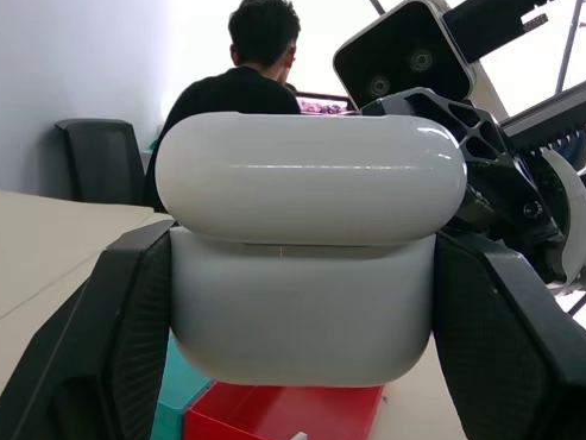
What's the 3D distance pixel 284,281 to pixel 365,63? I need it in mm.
117mm

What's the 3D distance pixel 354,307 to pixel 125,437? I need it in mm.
43mm

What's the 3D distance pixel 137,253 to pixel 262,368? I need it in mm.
33mm

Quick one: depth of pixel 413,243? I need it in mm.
87mm

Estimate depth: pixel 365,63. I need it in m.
0.176m

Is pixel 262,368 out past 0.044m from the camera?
yes

